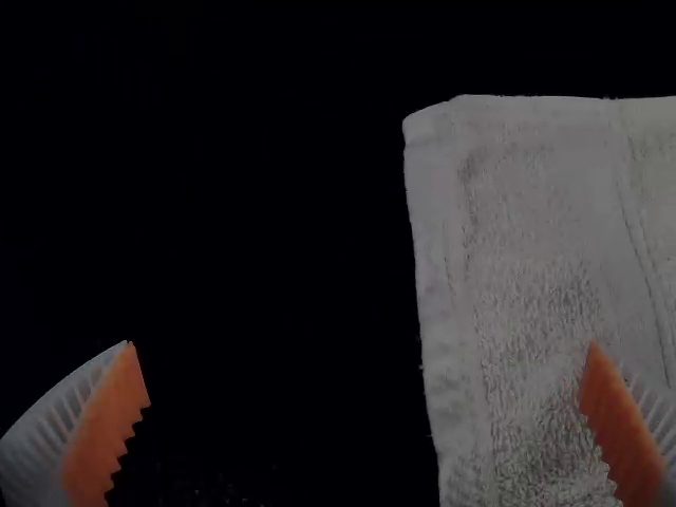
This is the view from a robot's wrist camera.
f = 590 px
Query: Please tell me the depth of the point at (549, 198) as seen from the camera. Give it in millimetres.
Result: 196 millimetres
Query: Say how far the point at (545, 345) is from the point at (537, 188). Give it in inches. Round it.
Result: 2 inches
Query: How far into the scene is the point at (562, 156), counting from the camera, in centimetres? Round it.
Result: 20 centimetres
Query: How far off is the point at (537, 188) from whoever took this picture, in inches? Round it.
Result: 8 inches
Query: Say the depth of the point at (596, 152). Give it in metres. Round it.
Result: 0.20 metres
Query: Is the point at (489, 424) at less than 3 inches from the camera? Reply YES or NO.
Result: NO
